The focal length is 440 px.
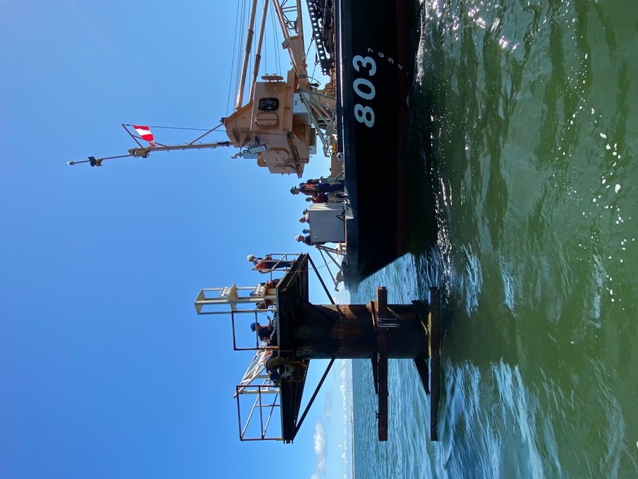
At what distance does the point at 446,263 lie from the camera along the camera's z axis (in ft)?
32.5

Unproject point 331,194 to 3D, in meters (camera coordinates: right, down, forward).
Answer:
(0.45, -1.58, 15.56)

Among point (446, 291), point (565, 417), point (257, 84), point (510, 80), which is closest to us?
point (565, 417)

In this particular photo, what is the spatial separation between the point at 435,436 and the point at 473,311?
4443mm

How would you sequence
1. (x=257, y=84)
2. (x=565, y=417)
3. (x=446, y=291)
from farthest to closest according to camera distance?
1. (x=257, y=84)
2. (x=446, y=291)
3. (x=565, y=417)

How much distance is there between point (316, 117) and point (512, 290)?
11892mm

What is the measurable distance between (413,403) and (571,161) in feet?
53.8

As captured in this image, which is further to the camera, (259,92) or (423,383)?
(259,92)

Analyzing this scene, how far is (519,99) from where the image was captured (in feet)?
20.3

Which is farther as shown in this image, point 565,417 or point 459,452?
point 459,452

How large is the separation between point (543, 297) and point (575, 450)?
6.14 ft

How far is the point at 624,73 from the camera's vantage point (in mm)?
4220

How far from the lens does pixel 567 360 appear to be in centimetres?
519

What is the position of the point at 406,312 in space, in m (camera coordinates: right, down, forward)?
(2.20, 1.84, 10.89)

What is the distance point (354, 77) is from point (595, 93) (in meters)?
6.70

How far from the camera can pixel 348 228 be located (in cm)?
1180

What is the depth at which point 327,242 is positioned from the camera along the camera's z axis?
46.1 ft

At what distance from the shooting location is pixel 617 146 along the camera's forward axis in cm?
431

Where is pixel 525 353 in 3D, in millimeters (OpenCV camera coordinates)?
(3058, 1685, 6289)

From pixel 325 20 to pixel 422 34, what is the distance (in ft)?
33.0

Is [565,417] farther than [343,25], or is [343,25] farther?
[343,25]

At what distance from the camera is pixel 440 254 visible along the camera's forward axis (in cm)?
1023

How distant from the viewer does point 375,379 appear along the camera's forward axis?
11.7 meters
